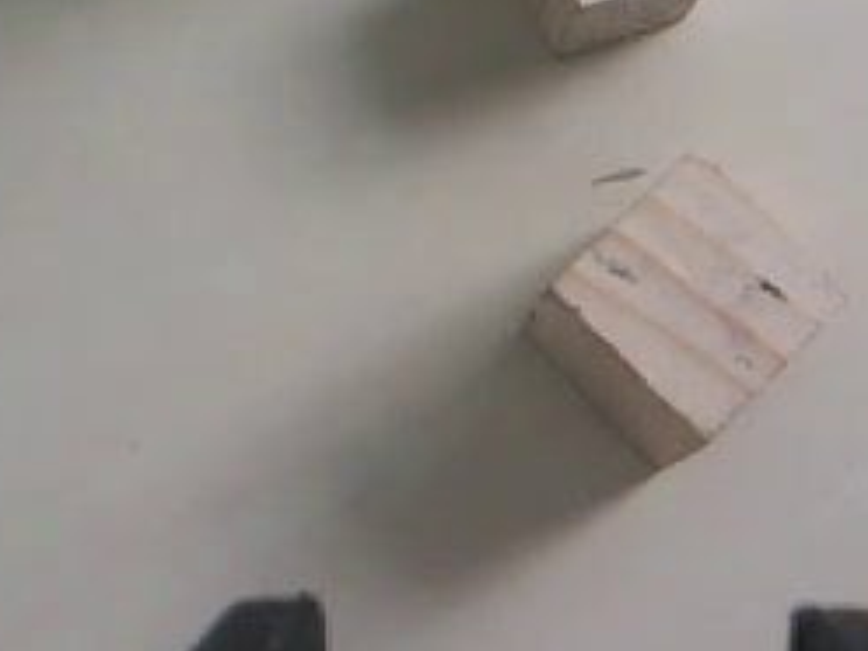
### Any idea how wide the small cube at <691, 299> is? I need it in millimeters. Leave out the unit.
60

